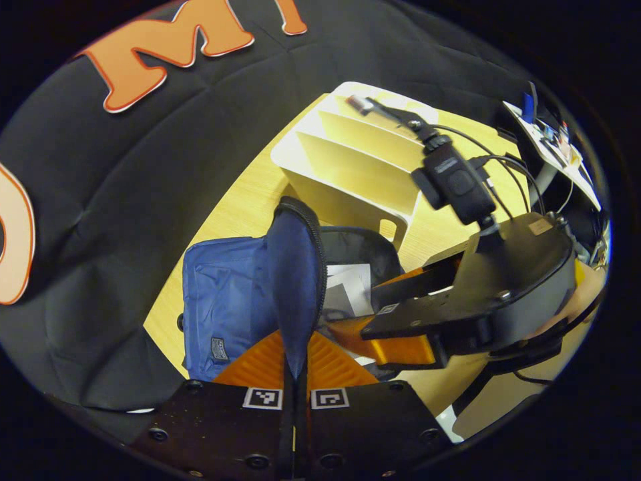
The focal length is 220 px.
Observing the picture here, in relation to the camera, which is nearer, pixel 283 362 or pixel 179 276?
pixel 283 362

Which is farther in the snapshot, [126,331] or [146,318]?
[146,318]

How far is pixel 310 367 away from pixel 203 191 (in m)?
0.516

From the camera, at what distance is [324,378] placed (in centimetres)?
8.5

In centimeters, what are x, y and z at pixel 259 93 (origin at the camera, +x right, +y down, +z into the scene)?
(-14.2, -44.6, 42.6)

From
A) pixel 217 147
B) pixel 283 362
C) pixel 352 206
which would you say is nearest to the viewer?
pixel 283 362

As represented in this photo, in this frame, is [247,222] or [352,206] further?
[247,222]

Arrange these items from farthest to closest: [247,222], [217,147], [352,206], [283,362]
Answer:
[247,222]
[217,147]
[352,206]
[283,362]

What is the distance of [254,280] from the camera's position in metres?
0.357

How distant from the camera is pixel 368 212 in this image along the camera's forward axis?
333 mm

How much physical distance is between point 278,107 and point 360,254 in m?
0.559

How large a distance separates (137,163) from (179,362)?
565 mm

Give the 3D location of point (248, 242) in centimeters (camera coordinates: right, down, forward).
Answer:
(-13.4, 0.5, 38.0)

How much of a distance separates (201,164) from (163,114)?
0.592ft

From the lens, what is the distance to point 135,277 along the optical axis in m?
0.361

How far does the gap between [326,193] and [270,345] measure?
0.940ft

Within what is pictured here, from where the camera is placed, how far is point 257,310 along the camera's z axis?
0.331 m

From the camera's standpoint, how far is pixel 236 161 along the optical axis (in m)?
0.522

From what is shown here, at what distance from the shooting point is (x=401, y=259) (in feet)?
1.357

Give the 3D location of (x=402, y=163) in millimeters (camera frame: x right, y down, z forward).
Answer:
(177, -182, 403)

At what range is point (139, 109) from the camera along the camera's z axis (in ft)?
0.601

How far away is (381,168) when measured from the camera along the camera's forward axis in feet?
1.112

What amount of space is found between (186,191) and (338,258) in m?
0.377
